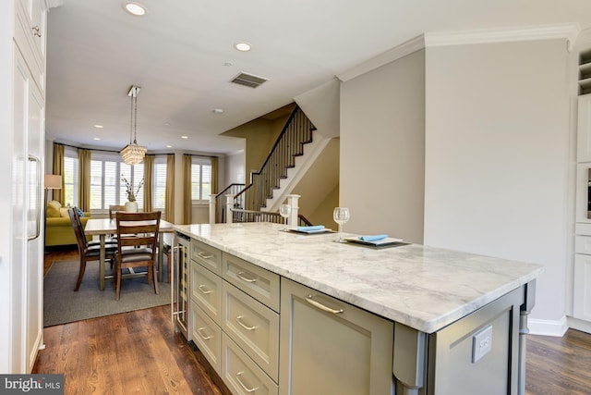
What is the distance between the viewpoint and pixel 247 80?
3896mm

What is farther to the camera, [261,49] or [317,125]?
[317,125]

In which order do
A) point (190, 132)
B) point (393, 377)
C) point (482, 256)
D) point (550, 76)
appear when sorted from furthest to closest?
point (190, 132)
point (550, 76)
point (482, 256)
point (393, 377)

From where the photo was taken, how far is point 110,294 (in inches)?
141

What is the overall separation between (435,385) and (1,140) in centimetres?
188

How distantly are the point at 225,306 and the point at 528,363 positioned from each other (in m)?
2.23

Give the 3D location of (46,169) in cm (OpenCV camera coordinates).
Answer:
(-629, -70, 771)

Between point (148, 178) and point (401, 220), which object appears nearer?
point (401, 220)

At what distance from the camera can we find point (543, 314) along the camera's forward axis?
2.73 metres

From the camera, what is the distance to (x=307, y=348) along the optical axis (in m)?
1.14

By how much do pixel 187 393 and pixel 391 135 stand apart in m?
2.87

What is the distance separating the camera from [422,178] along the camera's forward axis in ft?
9.73

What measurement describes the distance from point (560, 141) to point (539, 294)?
4.45 ft

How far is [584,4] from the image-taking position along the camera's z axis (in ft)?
7.68

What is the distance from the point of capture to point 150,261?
368 cm

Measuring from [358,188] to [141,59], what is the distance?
280cm

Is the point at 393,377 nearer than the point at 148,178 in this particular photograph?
Yes

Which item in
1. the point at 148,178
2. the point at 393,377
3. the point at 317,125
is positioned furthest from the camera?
the point at 148,178

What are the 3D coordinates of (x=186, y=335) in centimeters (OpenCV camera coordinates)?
(-84, 106, 235)

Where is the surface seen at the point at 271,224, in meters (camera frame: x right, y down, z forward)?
(-0.23, 0.25, 2.88)

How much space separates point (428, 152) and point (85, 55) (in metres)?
3.63

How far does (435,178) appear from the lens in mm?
2875

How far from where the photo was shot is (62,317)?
9.54 ft
